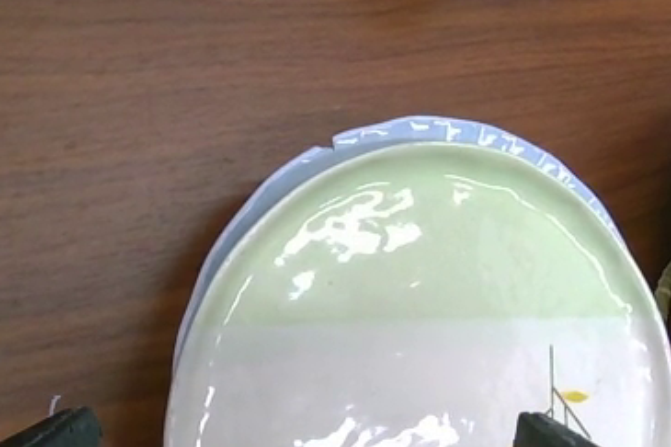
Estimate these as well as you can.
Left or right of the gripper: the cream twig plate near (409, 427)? From what I can see, right.
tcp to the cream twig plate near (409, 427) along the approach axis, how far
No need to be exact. Roughly 5 centimeters ahead of the tips.
